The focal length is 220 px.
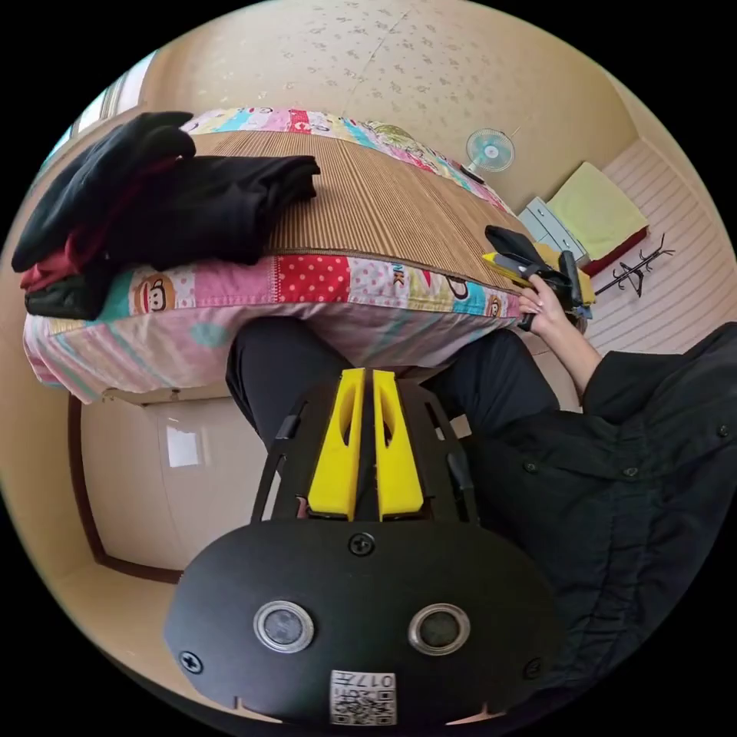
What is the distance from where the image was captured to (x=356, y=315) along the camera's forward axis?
14.07 inches

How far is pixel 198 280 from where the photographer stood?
0.216 meters

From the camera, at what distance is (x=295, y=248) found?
0.910 ft

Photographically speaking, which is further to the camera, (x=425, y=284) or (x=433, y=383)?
(x=433, y=383)

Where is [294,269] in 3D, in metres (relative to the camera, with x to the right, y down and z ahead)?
(-0.106, -0.149, 0.272)

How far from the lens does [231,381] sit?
0.936ft

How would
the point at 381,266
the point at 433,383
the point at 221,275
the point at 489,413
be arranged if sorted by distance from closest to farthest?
the point at 221,275 < the point at 381,266 < the point at 489,413 < the point at 433,383

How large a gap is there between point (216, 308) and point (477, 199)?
1.245 m

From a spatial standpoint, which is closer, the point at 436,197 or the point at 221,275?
the point at 221,275

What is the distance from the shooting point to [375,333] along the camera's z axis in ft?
1.401

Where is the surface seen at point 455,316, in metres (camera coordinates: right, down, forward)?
(0.183, -0.128, 0.435)

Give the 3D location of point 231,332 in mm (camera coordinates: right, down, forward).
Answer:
(-213, -67, 291)

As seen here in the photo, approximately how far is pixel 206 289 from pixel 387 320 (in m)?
0.299

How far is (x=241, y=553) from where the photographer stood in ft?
0.131

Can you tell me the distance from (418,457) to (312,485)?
39 mm

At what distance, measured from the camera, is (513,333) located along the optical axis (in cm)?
52.8

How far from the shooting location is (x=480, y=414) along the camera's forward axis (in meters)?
0.486

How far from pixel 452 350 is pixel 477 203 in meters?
0.813

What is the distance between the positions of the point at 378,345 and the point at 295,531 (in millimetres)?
450

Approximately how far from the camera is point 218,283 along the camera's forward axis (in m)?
0.231

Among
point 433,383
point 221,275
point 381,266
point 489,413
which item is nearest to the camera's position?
point 221,275

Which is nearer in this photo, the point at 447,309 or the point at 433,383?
the point at 447,309

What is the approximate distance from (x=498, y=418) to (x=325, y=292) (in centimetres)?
43.4
